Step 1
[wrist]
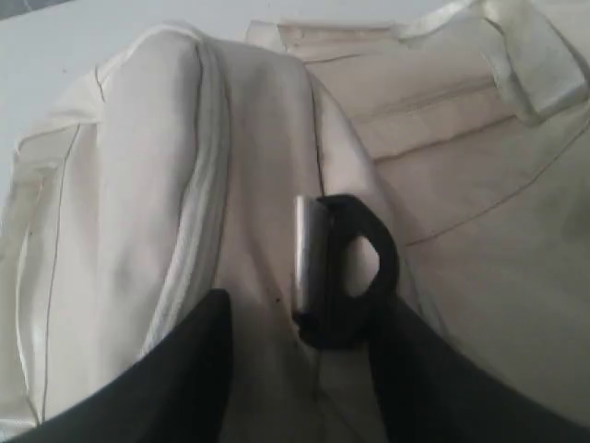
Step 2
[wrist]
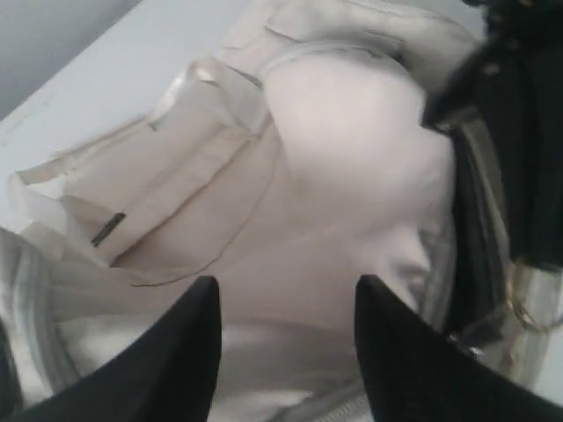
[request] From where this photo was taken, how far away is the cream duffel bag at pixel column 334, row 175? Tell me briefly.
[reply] It's about 32.4 cm away.
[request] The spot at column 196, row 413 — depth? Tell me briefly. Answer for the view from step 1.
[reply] Looks like 8.4 cm.
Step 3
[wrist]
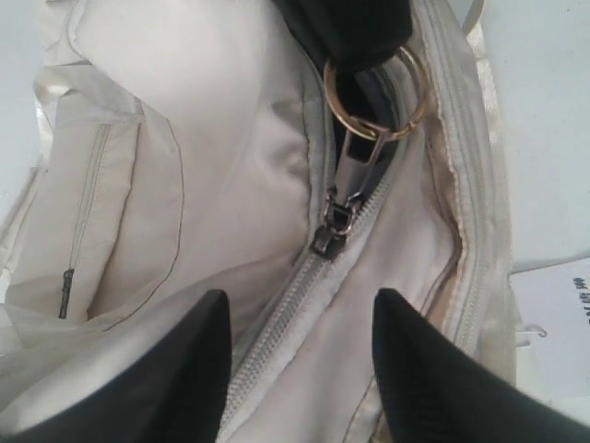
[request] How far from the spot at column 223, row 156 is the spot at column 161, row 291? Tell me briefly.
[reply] ~11.0 cm
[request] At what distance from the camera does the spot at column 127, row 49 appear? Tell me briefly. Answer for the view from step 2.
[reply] About 62.5 cm.
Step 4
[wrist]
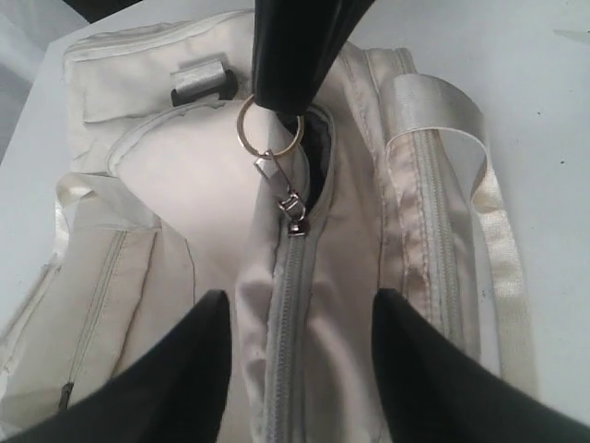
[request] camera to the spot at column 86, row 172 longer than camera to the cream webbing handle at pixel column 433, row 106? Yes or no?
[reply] yes
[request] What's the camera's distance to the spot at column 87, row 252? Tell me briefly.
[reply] Close to 41.0 cm.
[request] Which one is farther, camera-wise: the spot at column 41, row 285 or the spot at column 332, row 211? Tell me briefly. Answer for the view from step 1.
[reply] The spot at column 41, row 285 is farther.
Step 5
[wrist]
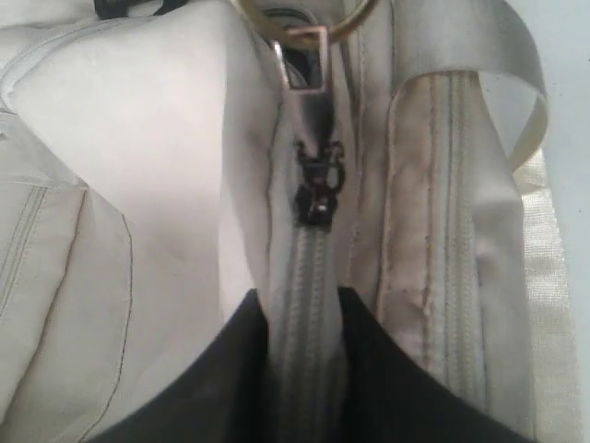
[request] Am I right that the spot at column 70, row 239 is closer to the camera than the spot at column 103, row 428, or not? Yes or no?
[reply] no
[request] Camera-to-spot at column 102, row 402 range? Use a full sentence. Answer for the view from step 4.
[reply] The camera is 7.1 cm from the spot at column 102, row 402.
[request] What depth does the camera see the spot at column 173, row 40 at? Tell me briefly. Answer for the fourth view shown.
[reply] It's 31.7 cm away.
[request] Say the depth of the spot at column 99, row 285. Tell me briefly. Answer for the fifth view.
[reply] It's 28.2 cm away.
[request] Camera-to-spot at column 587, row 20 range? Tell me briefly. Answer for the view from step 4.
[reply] Approximately 33.7 cm.
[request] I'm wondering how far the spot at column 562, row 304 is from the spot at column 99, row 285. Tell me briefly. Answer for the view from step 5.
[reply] It's about 25.3 cm.
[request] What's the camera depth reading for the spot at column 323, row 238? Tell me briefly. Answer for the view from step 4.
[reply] The spot at column 323, row 238 sits about 20.2 cm away.
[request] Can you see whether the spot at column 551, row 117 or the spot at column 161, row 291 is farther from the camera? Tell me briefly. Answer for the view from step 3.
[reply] The spot at column 161, row 291.
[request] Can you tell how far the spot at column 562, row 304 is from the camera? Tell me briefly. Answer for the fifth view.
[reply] 21.0 cm or so.
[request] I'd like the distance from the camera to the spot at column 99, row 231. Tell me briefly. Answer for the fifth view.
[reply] 29.5 cm or so.
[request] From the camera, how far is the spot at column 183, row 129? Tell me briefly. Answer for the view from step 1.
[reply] Its depth is about 13.2 cm.
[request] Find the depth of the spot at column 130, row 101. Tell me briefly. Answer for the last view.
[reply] Close to 17.5 cm.
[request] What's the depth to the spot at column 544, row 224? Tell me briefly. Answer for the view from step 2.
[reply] Somewhere near 13.7 cm.
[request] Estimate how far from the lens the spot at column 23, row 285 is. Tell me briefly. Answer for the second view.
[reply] Close to 23.5 cm.
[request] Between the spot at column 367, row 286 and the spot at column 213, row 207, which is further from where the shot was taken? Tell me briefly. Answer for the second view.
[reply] Farther: the spot at column 213, row 207
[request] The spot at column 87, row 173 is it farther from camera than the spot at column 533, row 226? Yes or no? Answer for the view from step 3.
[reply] yes
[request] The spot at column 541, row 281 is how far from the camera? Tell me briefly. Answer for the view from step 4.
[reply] Approximately 27.2 cm.
